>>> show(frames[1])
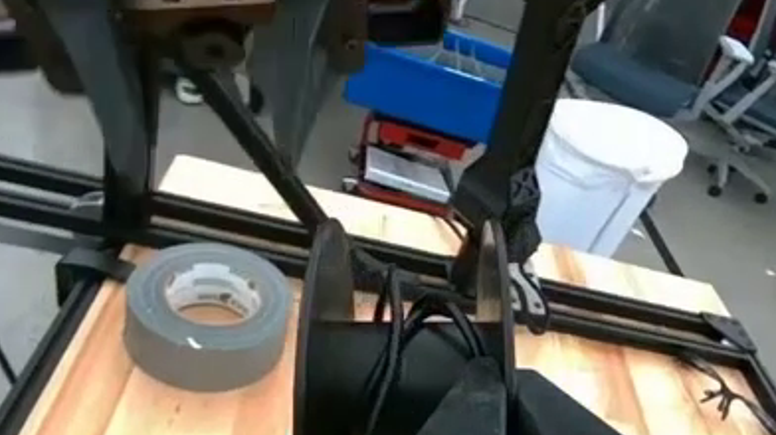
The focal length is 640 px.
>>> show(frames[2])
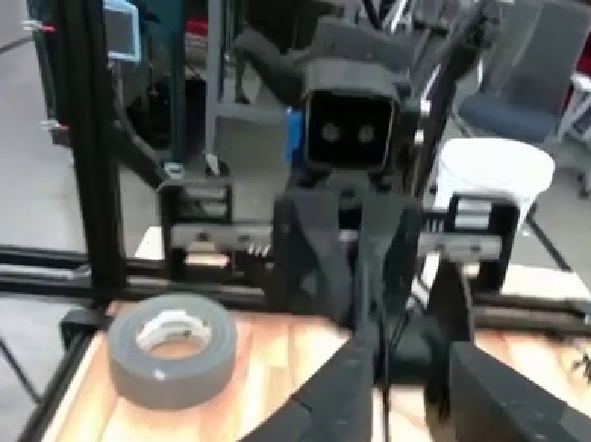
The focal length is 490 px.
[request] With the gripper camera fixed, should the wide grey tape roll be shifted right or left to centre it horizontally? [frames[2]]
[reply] right
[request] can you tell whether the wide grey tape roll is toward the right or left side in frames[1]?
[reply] left
